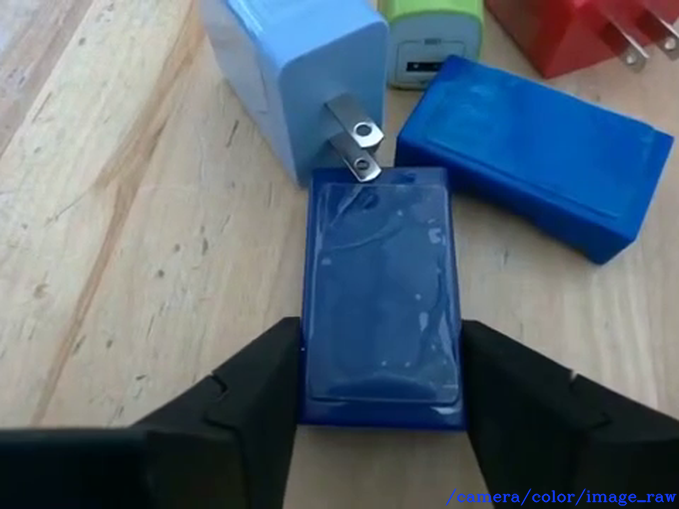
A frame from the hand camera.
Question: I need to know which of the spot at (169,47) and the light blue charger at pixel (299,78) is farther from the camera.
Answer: the spot at (169,47)

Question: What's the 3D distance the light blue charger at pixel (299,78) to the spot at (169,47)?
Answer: 0.076 m

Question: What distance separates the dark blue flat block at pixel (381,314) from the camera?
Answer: 0.095 m

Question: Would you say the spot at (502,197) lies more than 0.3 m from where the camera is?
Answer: no

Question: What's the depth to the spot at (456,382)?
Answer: 0.090 m

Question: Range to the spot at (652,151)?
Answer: 0.111 m

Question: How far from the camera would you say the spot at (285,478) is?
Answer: 0.085 m

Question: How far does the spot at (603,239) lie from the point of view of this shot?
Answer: 0.109 m

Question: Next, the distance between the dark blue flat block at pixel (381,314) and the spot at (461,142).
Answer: 0.049 m

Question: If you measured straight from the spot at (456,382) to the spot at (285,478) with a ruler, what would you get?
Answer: 0.037 m

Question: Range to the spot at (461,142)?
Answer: 0.113 m

